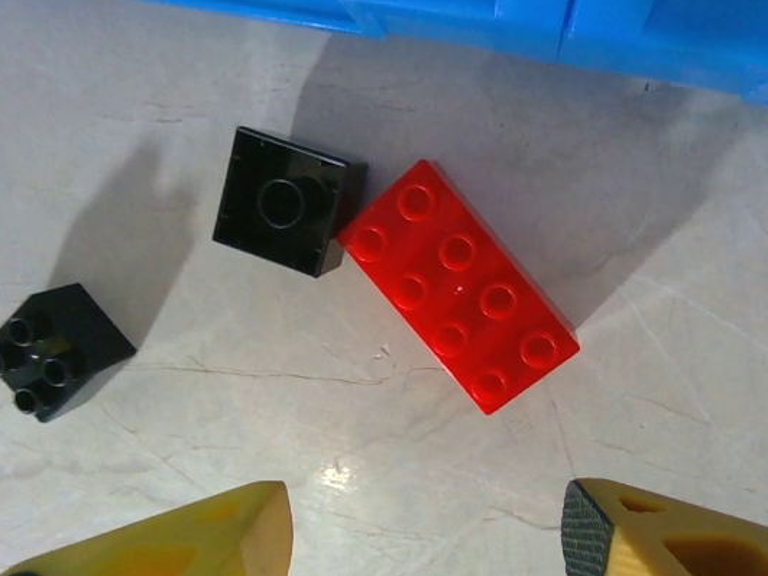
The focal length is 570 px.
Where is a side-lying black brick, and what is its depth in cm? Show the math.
Position in the image: (284, 201)
Edges: (224, 185), (348, 223)
Span in the image = √((348 - 224)² + (223 - 185)²) = 130 px
True span ≈ 3.4 cm
Depth = focal length × true span / span in the image = 570 × 3.4 / 130 = 14.9 cm
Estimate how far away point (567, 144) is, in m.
0.154
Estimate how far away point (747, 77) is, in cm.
10.5
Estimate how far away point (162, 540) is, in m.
0.071
